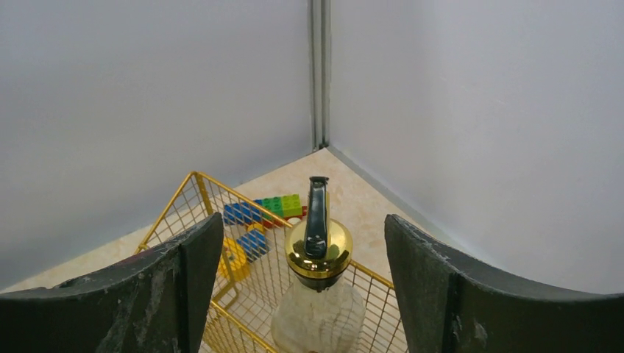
How far left/right must the TCP travel to sit in line with the gold-capped bottle at x=318, y=316 in inches? Answer in JSON. Positive means right.
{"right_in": 0.3}

